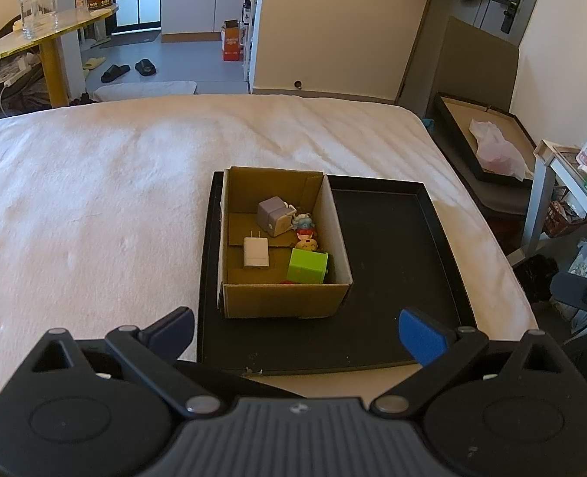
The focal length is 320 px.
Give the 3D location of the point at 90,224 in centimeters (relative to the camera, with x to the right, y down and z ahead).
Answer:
(-36.2, -2.3, 49.6)

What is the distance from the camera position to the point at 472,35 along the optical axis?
0.828 metres

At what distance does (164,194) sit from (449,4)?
1709 millimetres

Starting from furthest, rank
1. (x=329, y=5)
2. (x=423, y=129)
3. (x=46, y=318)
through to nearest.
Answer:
(x=329, y=5), (x=423, y=129), (x=46, y=318)

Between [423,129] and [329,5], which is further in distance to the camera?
[329,5]

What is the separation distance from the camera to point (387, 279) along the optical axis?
0.510 meters

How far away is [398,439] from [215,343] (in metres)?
0.388

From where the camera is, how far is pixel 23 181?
21.40 inches

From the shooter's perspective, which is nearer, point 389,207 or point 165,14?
point 389,207

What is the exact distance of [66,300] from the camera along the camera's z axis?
40.1 centimetres

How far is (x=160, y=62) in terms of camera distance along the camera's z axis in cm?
209.3

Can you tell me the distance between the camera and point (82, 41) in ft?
7.465

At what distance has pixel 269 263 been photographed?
0.487 meters

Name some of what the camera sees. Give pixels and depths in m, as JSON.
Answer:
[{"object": "white-covered bed", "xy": [105, 186], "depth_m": 0.564}]

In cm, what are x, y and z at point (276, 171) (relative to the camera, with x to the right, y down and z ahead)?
(-2.6, -10.2, 48.8)

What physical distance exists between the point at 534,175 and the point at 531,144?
0.533m

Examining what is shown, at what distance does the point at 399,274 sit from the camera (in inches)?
20.50
